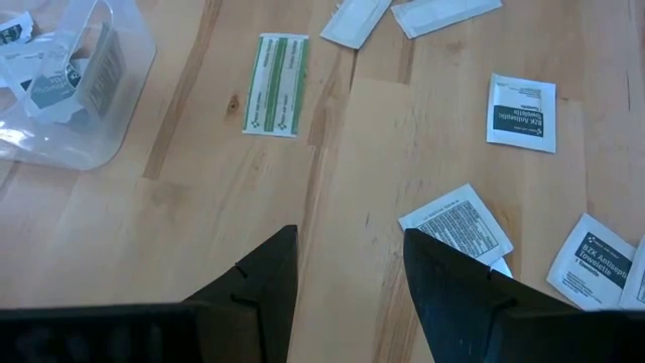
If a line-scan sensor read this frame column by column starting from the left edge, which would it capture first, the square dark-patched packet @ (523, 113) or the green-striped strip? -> the green-striped strip
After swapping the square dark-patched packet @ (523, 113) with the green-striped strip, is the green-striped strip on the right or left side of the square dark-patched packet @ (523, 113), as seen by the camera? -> right
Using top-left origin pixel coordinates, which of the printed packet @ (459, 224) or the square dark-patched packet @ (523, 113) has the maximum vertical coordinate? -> the printed packet
